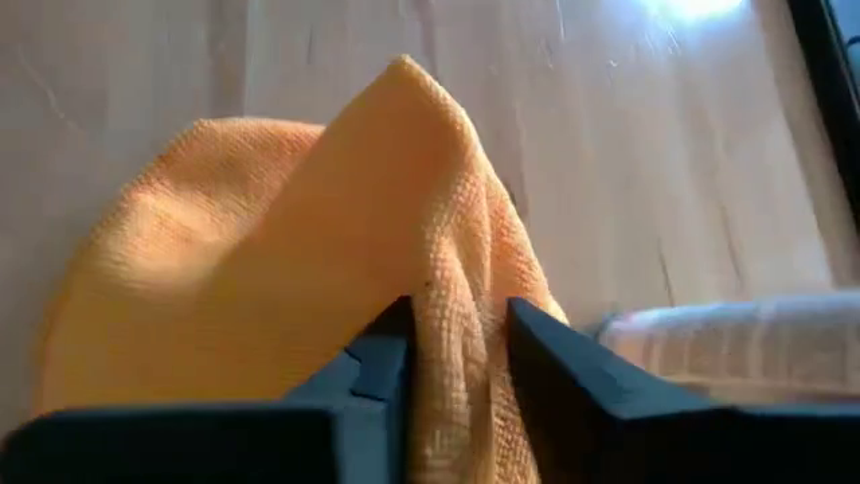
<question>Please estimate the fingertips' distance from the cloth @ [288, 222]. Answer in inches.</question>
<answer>Approximately 2.5in</answer>
